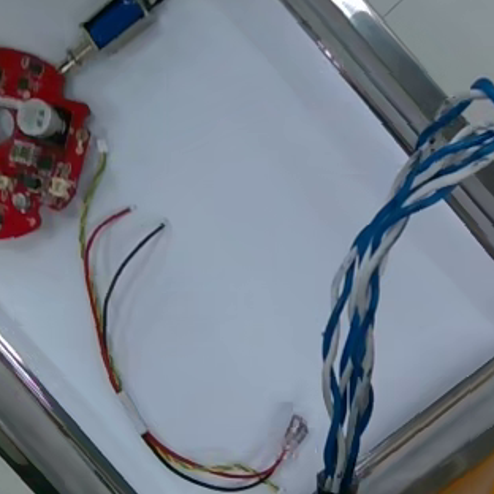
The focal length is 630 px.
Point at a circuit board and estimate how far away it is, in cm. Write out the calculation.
Location: (35, 146)
Endpoints: (26, 54), (26, 233)
Apparent span = 233 - 54 = 179 px
True span ≈ 8.4 cm
Depth = focal length * true span / apparent span = 630 * 8.4 / 179 = 29.6 cm
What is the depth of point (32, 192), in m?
0.29
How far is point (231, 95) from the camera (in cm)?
28.9
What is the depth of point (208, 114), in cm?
29.1
